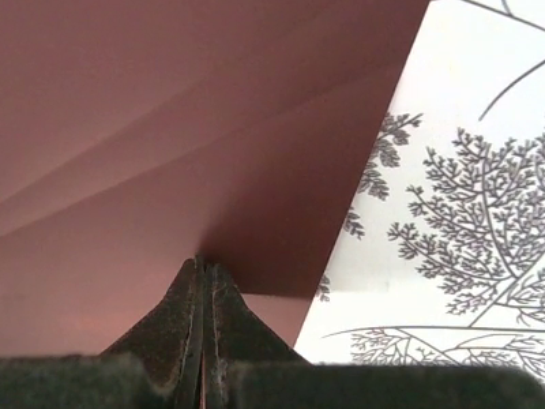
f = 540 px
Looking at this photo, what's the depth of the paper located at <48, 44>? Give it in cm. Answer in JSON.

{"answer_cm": 13.6}

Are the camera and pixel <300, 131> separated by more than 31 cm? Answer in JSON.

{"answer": false}

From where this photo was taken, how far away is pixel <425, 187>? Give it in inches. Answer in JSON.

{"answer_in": 5.4}

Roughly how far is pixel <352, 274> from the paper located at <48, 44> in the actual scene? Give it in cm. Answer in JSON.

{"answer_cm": 10.2}

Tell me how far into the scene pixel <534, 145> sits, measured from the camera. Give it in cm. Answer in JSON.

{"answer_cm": 13.0}

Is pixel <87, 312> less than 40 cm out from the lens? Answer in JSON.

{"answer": true}

